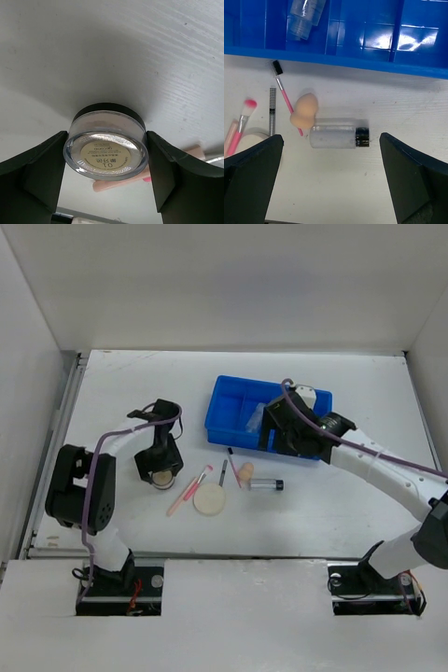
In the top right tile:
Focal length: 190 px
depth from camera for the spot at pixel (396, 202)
~0.108 metres

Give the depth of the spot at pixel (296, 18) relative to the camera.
~0.245 metres

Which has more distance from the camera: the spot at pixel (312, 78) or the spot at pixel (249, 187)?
the spot at pixel (312, 78)

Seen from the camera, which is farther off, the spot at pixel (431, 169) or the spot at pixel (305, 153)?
the spot at pixel (305, 153)

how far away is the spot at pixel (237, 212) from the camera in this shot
~0.082 metres

